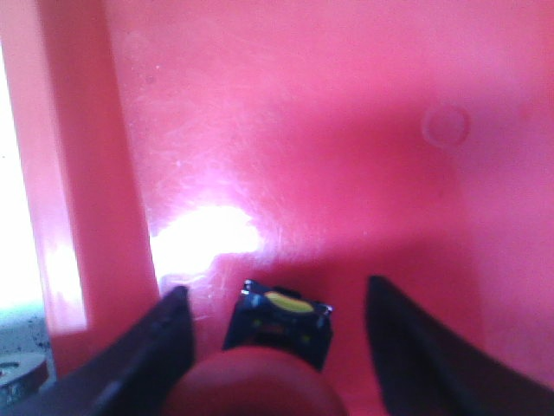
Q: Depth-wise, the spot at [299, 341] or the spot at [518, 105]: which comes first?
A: The spot at [299, 341].
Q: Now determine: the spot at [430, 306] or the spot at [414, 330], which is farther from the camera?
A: The spot at [430, 306].
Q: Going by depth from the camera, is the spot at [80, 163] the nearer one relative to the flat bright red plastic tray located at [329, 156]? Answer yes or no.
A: Yes.
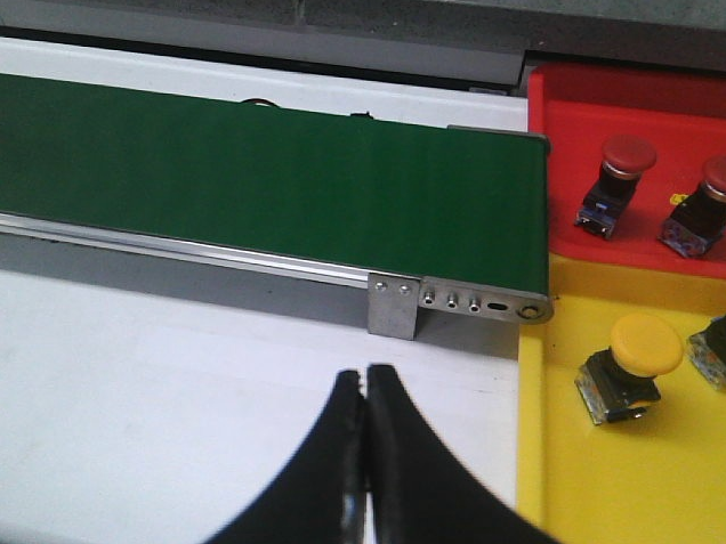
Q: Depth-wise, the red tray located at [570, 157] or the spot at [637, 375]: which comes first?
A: The spot at [637, 375].
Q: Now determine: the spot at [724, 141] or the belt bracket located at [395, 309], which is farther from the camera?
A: The spot at [724, 141].
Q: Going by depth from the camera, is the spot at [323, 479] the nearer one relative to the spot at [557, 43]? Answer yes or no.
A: Yes.
